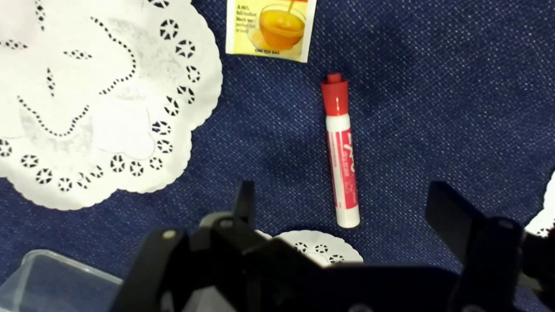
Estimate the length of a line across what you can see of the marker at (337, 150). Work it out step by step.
Real span ≈ 1.7 cm
Opposite edges: (329, 151), (352, 149)
Span in pixels = √((352 - 329)² + (151 - 149)²) = 23 px
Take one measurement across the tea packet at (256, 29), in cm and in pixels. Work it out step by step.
Real span ≈ 5.6 cm
Opposite edges: (226, 28), (311, 31)
Span in pixels = √((311 - 226)² + (31 - 28)²) = 85 px
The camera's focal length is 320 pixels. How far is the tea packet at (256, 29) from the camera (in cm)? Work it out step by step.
Depth = focal length × real span / span in pixels = 320 × 5.6 / 85 = 21.1 cm
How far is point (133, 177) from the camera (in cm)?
25.7
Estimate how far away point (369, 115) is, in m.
0.234
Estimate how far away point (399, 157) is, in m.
0.246
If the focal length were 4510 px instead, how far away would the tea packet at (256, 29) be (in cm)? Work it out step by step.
Depth = focal length × real span / span in pixels = 4510 × 5.6 / 85 = 297.1 cm
